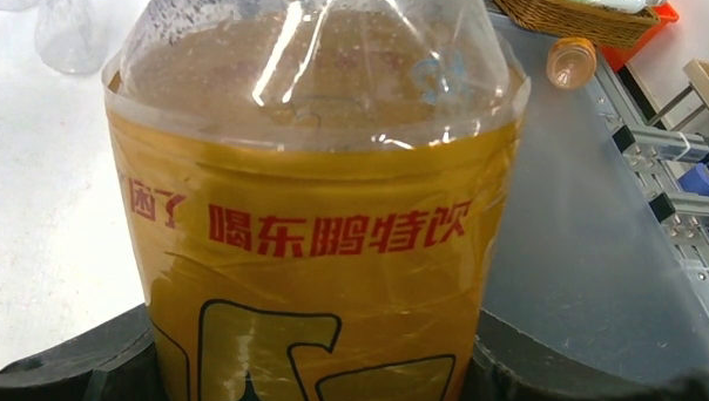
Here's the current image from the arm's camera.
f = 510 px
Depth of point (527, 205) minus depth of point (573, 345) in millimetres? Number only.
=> 97
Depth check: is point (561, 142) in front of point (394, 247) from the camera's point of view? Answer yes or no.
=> No.
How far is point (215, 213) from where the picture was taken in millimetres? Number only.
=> 61
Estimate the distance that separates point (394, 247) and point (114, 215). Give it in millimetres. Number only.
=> 412
